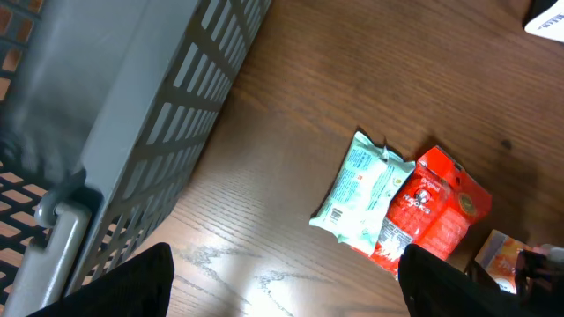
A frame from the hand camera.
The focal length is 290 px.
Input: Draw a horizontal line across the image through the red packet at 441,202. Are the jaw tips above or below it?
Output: below
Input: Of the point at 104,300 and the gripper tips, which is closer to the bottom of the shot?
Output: the point at 104,300
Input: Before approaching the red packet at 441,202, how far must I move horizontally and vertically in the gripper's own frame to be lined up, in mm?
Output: right 186 mm; down 122 mm
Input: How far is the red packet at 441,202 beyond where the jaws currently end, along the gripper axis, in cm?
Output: about 21 cm
